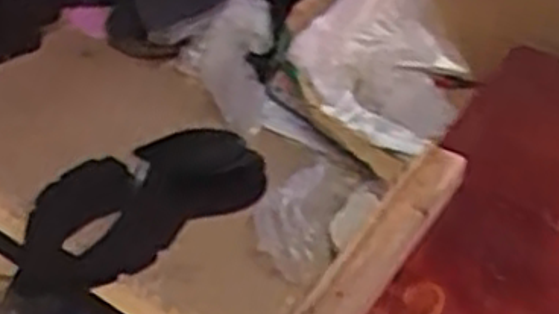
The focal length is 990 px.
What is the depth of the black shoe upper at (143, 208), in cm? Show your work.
Edge pixels: (21, 251), (265, 165)
True size ≈ 25.4 cm
Size in pixels = √((265 - 21)² + (251 - 165)²) = 259 px
Depth = focal length · true size / size in pixels = 990 · 25.4 / 259 = 97.1 cm
